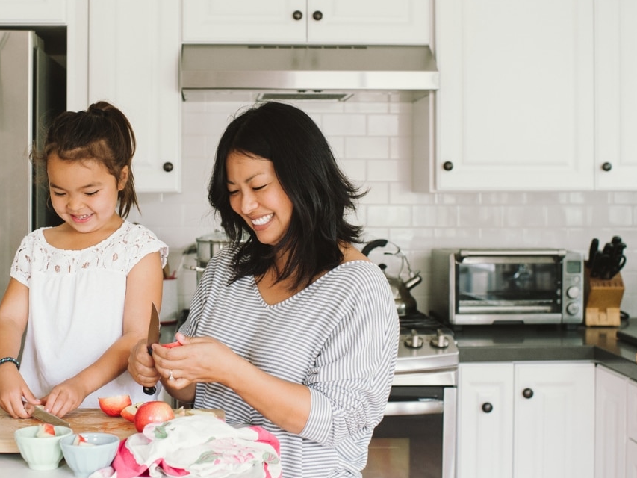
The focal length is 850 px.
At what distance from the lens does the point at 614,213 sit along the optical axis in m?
3.37

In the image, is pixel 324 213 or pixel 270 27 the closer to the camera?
pixel 324 213

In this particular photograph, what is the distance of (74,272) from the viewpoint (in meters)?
1.81

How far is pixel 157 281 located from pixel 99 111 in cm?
39

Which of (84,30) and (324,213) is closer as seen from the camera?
(324,213)

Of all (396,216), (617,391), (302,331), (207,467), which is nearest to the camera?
(207,467)

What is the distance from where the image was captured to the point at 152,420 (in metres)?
1.25

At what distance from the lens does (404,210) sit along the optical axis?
3277mm

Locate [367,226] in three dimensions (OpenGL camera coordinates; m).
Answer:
(0.19, 0.05, -3.27)

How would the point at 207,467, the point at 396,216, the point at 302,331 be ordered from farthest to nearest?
the point at 396,216, the point at 302,331, the point at 207,467

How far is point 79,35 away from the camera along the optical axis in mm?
2748

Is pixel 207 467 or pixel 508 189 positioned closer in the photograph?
pixel 207 467

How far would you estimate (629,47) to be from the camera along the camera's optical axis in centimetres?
298

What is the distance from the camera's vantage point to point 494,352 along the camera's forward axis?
106 inches

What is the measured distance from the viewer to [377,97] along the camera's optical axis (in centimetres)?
322

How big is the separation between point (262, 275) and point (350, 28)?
1.52 metres

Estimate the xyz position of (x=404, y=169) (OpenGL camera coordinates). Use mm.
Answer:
(324, 262, -3263)

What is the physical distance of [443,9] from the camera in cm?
292

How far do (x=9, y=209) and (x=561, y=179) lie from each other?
1.82m

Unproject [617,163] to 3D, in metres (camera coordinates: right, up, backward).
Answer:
(1.01, 0.26, -2.99)

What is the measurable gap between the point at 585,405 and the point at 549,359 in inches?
7.3

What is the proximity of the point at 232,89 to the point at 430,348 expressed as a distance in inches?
40.9

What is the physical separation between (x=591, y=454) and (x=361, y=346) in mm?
1601
